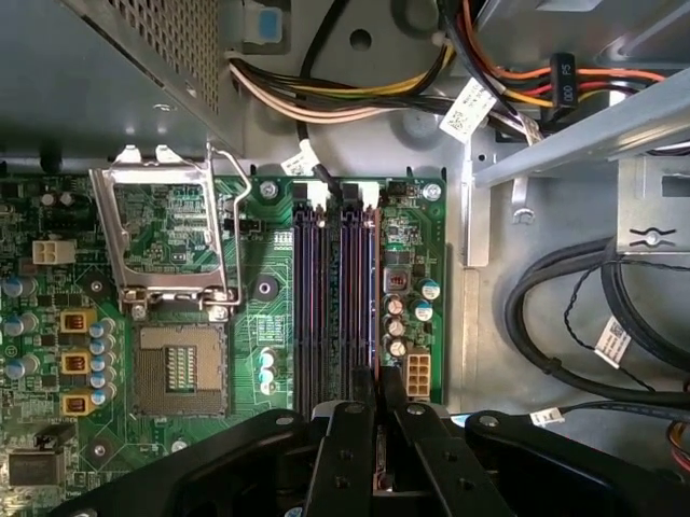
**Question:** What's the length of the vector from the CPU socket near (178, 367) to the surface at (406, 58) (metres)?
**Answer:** 0.176 m

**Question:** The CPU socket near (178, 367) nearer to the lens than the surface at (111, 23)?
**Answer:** no

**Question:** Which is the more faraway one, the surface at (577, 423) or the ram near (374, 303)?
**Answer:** the surface at (577, 423)

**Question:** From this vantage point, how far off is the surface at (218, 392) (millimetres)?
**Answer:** 191 mm

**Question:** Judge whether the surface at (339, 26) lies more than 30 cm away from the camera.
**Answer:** no

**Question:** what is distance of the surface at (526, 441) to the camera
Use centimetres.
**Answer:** 10.0 cm

